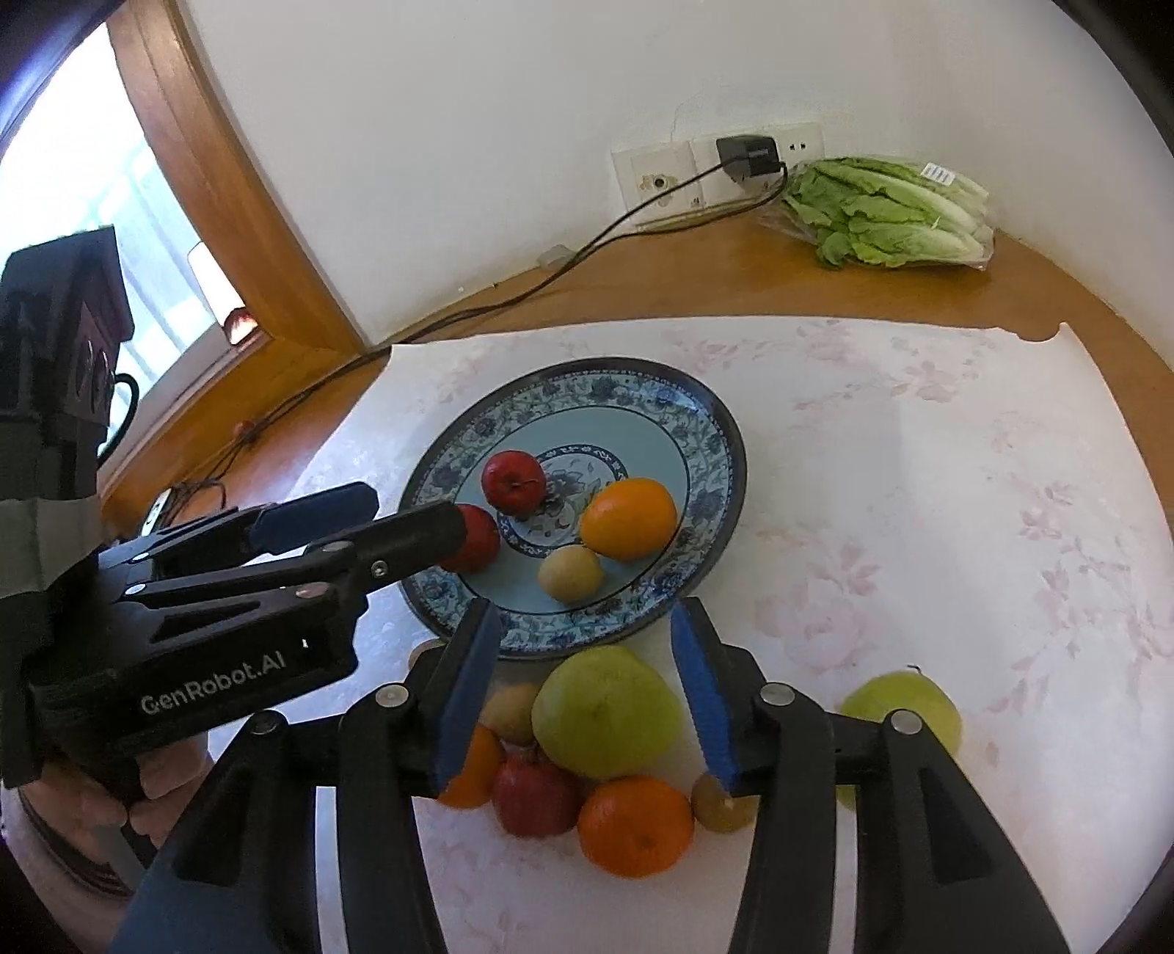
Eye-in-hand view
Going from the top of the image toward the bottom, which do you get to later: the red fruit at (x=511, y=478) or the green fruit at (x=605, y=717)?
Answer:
the green fruit
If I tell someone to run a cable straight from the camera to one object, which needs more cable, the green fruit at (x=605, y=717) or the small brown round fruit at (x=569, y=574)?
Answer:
the small brown round fruit
